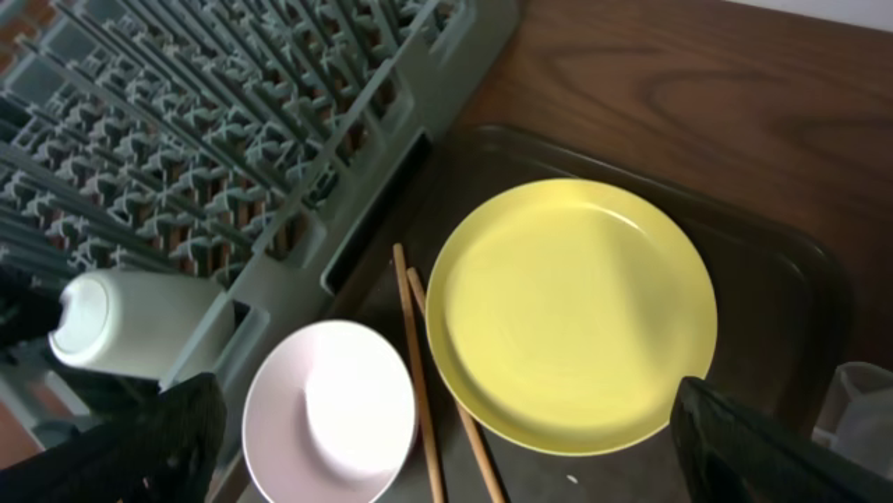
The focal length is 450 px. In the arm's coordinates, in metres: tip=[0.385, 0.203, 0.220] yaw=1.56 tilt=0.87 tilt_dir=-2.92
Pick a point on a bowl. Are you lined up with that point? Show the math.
Bowl: pixel (329, 404)
Going straight down, the gripper lands at: (530, 436)
Error right in the image ≈ -0.145 m
Error up in the image ≈ 0.021 m
Image right, in the arm's axes = (cos(yaw), sin(yaw)) = (cos(1.56), sin(1.56)) = (0.011, 1.000)
Image up, in the arm's axes = (-sin(yaw), cos(yaw)) = (-1.000, 0.011)
Move = error right × image right + error up × image up = -0.145 × (0.011, 1.000) + 0.021 × (-1.000, 0.011) = (-0.023, -0.145) m
Target = tip + move = (0.385, 0.203) + (-0.023, -0.145) = (0.362, 0.058) m
Distance to move = √((-0.023)² + (-0.145)²) = 0.147 m
Lined up (within 0.02 m)? 0.147 ≥ 0.02, so no
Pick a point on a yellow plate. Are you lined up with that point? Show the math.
Yellow plate: pixel (572, 305)
Going straight down, the gripper lands at: (530, 436)
Error right in the image ≈ 0.034 m
Error up in the image ≈ 0.085 m
Image right, in the arm's axes = (cos(yaw), sin(yaw)) = (cos(1.56), sin(1.56)) = (0.011, 1.000)
Image up, in the arm's axes = (-sin(yaw), cos(yaw)) = (-1.000, 0.011)
Move = error right × image right + error up × image up = 0.034 × (0.011, 1.000) + 0.085 × (-1.000, 0.011) = (-0.085, 0.035) m
Target = tip + move = (0.385, 0.203) + (-0.085, 0.035) = (0.300, 0.238) m
Distance to move = √((-0.085)² + 0.035²) = 0.092 m
Lined up (within 0.02 m)? 0.092 ≥ 0.02, so no
